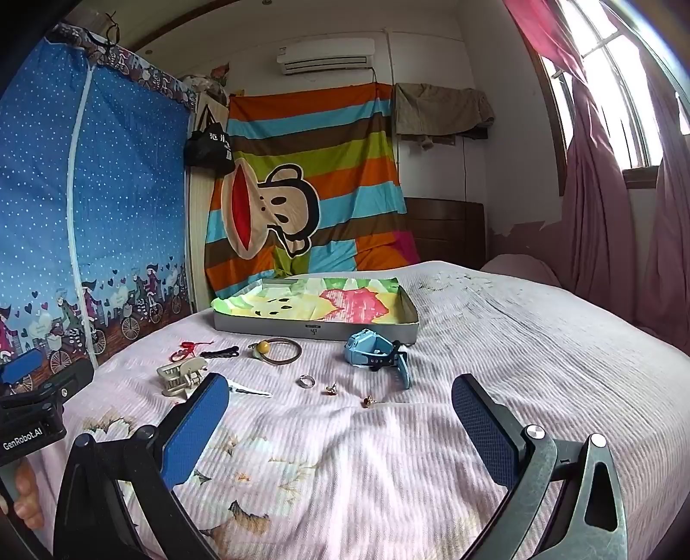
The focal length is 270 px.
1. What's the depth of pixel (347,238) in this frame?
About 157.2 cm
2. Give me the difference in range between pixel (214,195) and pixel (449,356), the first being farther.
About 113.7 cm
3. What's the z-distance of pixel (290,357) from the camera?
About 36.2 cm
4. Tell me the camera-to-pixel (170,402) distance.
About 21.2 cm
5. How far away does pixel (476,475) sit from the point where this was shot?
About 15.7 cm
